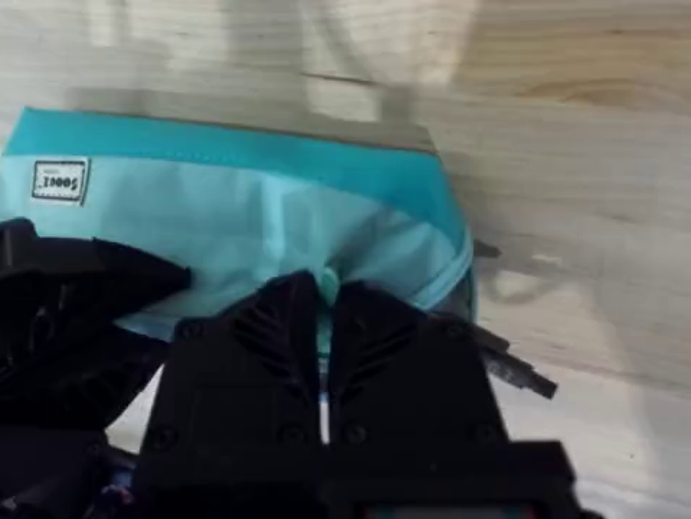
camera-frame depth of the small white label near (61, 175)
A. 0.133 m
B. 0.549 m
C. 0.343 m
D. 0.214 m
D
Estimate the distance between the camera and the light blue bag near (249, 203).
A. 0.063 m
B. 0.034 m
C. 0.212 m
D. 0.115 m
C
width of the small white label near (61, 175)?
0.016 m
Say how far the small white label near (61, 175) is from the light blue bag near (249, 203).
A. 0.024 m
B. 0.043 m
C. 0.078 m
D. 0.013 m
C
